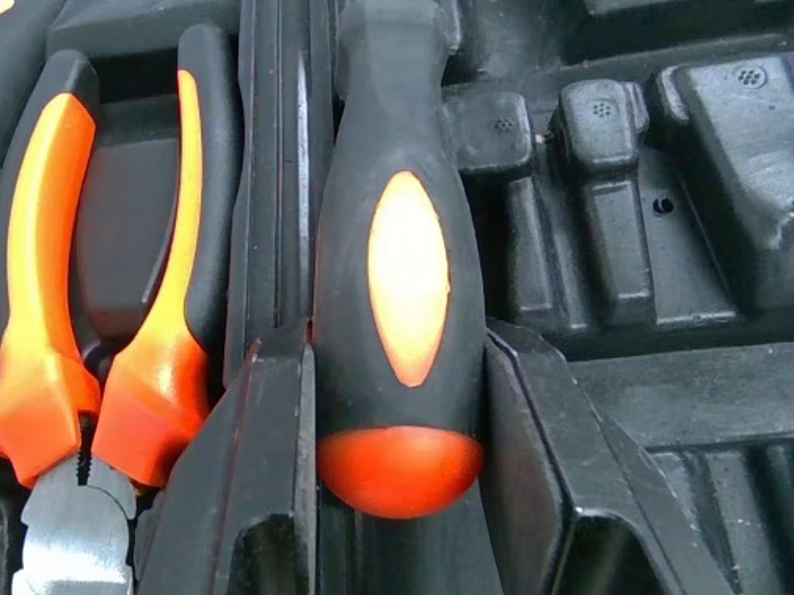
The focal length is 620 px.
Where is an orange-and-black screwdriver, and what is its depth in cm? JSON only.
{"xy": [400, 288], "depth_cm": 8.1}
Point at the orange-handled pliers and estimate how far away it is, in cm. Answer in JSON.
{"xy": [41, 288], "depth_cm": 12.0}
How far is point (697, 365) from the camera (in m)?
0.108
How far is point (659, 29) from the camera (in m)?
0.130
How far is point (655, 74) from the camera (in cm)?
12.9
